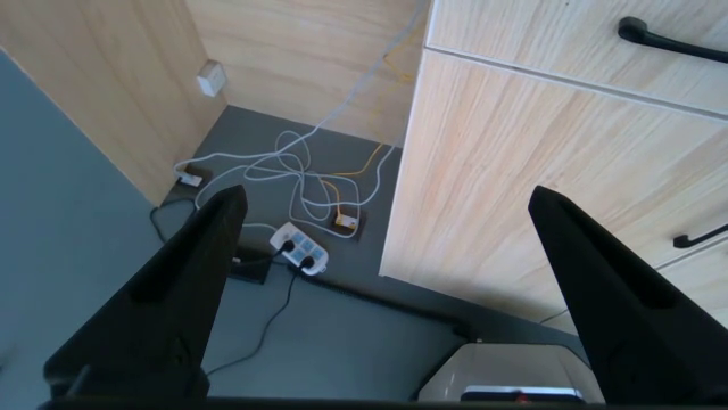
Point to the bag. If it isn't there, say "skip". skip
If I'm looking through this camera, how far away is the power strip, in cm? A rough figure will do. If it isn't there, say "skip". 102 cm
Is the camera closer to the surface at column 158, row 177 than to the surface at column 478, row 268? nope
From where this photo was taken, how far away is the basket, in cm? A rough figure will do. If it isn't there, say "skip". skip
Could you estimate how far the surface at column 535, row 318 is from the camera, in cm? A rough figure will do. 94 cm
